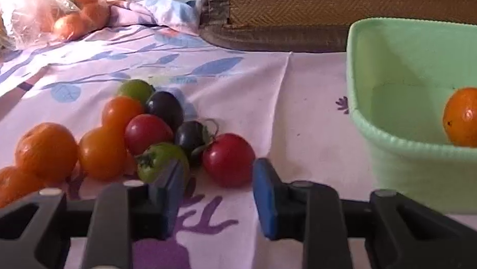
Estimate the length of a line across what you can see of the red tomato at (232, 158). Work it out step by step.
Actual span ≈ 2.7 cm
Endpoints: (215, 180), (247, 142)
Span in the image = √((247 - 215)² + (180 - 142)²) = 50 px
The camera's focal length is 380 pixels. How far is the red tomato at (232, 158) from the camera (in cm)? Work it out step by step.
Distance from the camera = focal length × actual span / span in the image = 380 × 2.7 / 50 = 20.5 cm
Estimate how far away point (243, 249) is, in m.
0.165
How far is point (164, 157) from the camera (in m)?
0.194
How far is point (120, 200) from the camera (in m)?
0.086
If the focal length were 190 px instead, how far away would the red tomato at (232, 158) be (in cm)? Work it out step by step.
Distance from the camera = focal length × actual span / span in the image = 190 × 2.7 / 50 = 10.3 cm
